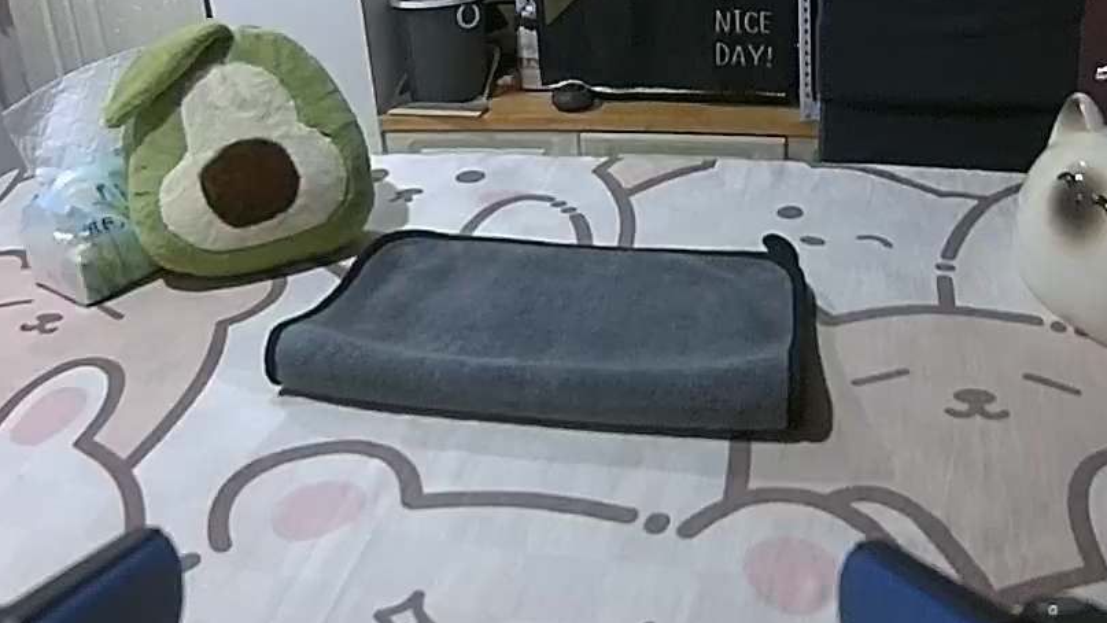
If you were aiming the camera, would you swing it left or right to put the green avocado plush dead centre?
left
Bucketing x into two bins where bin 0 is the left half, which does the green avocado plush fall in, column 1 or column 0?
column 0
